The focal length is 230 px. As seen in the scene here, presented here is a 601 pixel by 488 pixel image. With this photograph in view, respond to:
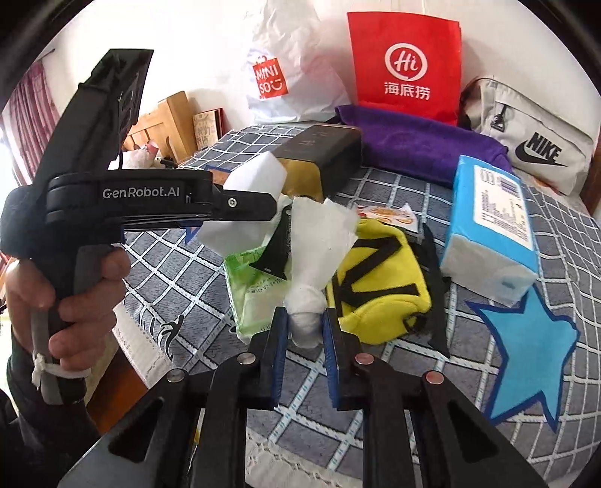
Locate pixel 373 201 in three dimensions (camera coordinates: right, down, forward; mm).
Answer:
(82, -65, 262)

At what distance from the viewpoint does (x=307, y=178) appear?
236 millimetres

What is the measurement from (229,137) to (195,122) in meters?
0.495

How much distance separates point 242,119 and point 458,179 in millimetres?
781

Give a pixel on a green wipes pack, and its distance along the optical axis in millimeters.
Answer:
(255,288), 174 millimeters

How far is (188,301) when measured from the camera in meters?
0.200

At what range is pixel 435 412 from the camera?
0.155 feet

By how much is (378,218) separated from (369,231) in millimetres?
22

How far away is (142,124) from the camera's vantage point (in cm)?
84.3

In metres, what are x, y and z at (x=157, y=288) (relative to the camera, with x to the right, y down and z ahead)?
(-0.162, 0.036, 0.215)

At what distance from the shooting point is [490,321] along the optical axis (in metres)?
0.142

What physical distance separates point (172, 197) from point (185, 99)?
97.5cm

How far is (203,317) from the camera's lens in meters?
0.187

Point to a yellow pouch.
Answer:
[379, 278]

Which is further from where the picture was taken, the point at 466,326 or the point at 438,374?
the point at 466,326

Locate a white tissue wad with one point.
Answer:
(319,240)

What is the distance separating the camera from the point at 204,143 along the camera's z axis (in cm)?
81.3

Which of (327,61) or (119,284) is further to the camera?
(327,61)

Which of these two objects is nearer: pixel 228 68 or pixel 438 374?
pixel 438 374

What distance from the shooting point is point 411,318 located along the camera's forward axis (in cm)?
13.8

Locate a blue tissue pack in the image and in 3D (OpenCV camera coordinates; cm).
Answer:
(488,221), at (14.9, -2.8, 14.4)
